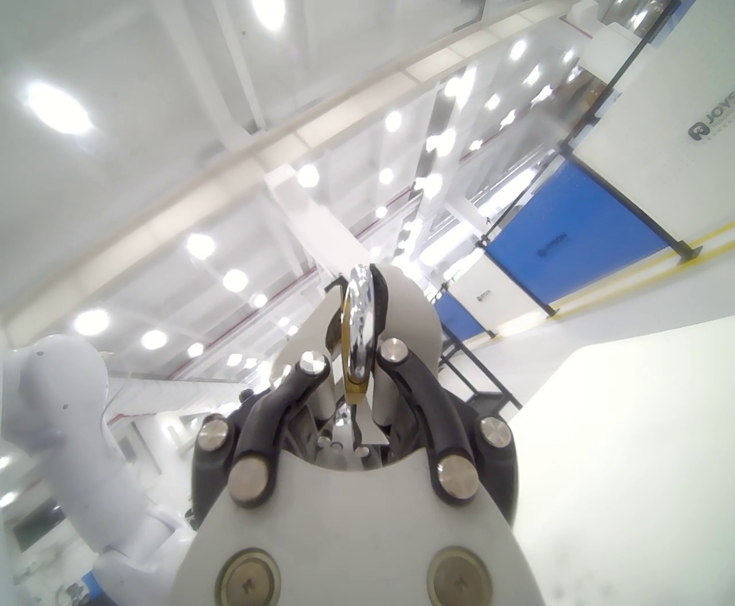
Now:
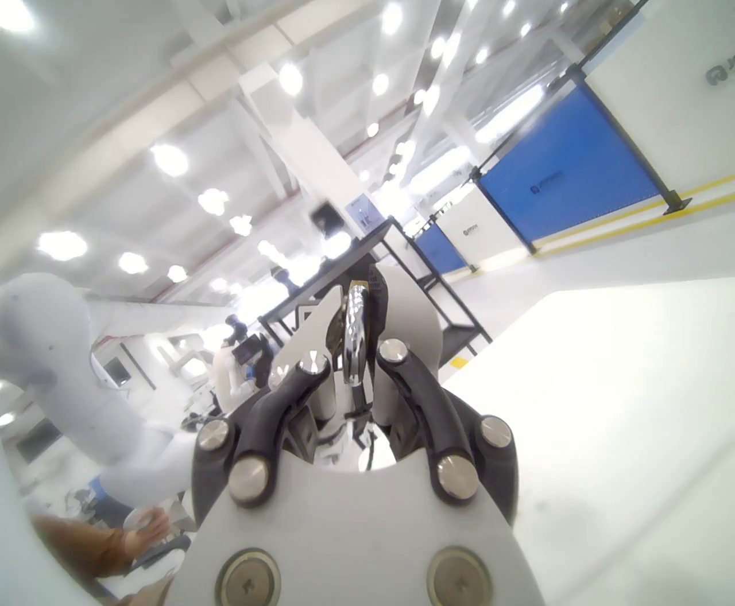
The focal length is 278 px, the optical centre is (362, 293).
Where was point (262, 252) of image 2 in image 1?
[278, 326]
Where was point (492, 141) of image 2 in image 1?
[493, 215]
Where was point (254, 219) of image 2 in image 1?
[272, 295]
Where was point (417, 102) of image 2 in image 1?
[417, 188]
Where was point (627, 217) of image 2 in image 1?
[641, 272]
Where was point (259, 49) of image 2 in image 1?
[282, 152]
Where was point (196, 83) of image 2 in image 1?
[226, 180]
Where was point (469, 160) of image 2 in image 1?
[474, 232]
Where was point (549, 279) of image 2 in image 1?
[574, 340]
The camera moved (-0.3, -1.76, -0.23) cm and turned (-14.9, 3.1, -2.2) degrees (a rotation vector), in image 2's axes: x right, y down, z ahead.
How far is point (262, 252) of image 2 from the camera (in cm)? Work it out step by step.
Same point in image 1: (278, 326)
Lens distortion: small
With the camera's turn undone = (278, 326) rotated by (14.9, -3.1, 2.2) degrees = (261, 250)
Shift in y = 250 - 252 = -2 px, too small to triangulate
Depth by eye ≈ 536.1 cm
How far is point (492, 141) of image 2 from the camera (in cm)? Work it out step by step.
Same point in image 1: (493, 215)
Lens distortion: small
With the camera's turn undone = (493, 215) rotated by (14.9, -3.1, 2.2) degrees = (493, 138)
Shift in y = 138 - 141 = -3 px, too small to triangulate
Depth by eye ≈ 464.5 cm
